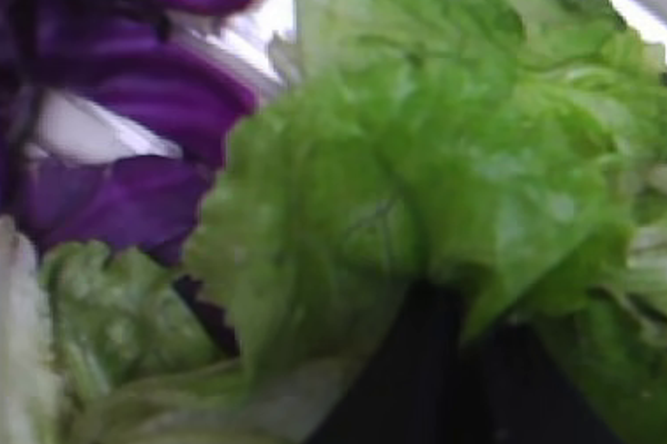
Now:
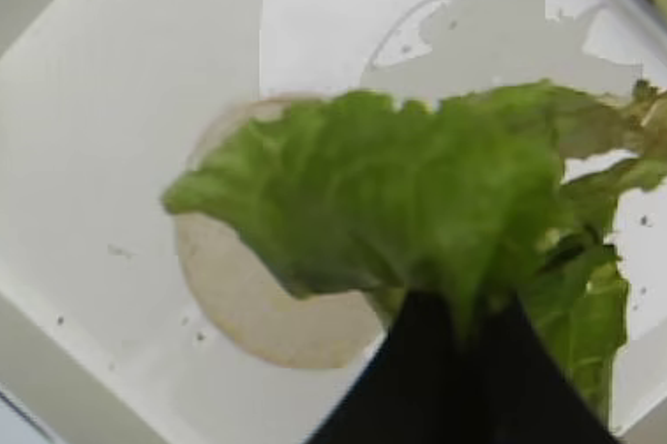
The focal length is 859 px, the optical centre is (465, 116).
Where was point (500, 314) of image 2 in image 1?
on the gripper
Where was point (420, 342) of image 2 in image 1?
on the gripper
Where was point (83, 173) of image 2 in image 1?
out of view
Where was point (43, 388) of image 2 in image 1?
out of view
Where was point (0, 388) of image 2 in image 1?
out of view
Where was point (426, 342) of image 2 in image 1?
on the gripper
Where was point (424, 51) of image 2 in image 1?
out of view
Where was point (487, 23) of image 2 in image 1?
out of view
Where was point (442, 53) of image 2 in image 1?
out of view
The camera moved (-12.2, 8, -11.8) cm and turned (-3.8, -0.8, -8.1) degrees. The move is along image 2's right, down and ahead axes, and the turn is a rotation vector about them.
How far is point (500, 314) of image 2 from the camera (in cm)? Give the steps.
In image 1: it moves with the camera, so can't triangulate
Estimated depth ≈ 10.6 cm
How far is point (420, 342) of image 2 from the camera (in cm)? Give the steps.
In image 1: it moves with the camera, so can't triangulate
Estimated depth ≈ 9.8 cm
